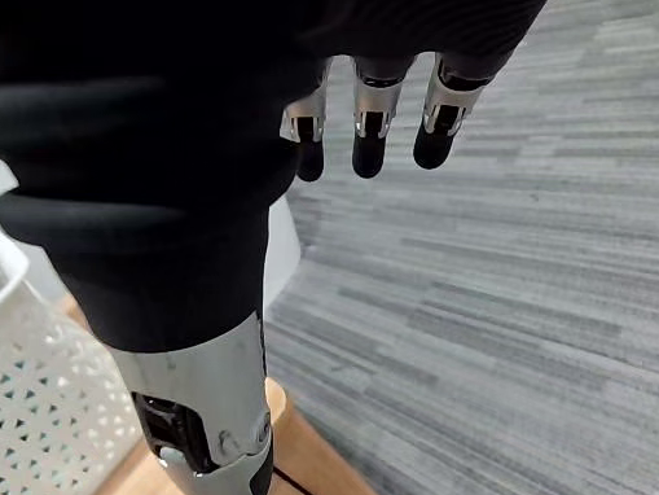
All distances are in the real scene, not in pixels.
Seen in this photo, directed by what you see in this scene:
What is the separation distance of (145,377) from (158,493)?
0.209 metres

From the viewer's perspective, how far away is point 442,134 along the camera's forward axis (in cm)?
12.9

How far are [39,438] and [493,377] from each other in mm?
633

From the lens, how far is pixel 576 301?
0.699 metres

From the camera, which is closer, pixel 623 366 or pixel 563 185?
pixel 623 366

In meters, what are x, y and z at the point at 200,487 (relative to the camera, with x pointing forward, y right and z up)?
(0.098, -0.034, -0.062)

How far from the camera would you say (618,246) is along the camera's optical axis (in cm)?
74.5

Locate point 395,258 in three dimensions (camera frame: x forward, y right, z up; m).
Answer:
(0.936, 0.157, -0.026)

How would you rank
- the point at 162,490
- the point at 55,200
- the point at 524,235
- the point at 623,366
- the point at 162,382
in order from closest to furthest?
the point at 55,200 < the point at 162,382 < the point at 162,490 < the point at 623,366 < the point at 524,235

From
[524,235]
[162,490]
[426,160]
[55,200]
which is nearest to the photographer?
[55,200]

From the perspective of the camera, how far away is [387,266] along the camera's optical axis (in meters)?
0.928

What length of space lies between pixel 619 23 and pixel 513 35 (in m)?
1.685

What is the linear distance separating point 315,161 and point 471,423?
61.2cm

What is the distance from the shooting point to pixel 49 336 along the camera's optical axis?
0.210 metres

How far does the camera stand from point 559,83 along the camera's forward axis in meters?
1.196

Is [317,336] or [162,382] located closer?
[162,382]

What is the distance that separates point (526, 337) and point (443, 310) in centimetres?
15.6

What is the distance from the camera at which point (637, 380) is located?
1.884 ft

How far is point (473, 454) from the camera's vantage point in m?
0.584

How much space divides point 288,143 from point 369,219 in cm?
102.7

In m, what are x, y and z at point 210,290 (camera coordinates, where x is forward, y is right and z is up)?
(0.065, -0.020, -0.007)

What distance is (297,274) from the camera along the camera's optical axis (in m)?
1.034

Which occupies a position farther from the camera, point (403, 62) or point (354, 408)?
point (354, 408)
